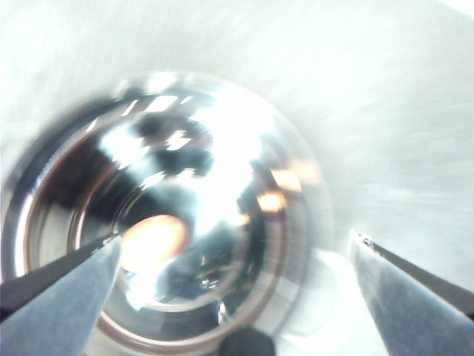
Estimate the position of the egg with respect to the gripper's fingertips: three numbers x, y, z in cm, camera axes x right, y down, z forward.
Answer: (-9.3, 4.0, 21.1)
